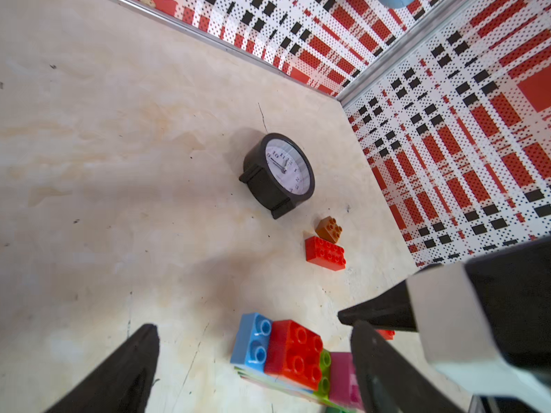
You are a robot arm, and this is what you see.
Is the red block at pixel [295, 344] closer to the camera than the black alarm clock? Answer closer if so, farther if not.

closer

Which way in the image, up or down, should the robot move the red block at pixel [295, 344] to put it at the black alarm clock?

up

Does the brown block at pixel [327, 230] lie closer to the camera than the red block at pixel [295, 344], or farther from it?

farther

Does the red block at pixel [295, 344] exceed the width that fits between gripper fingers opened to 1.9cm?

yes

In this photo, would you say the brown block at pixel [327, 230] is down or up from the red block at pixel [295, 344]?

up

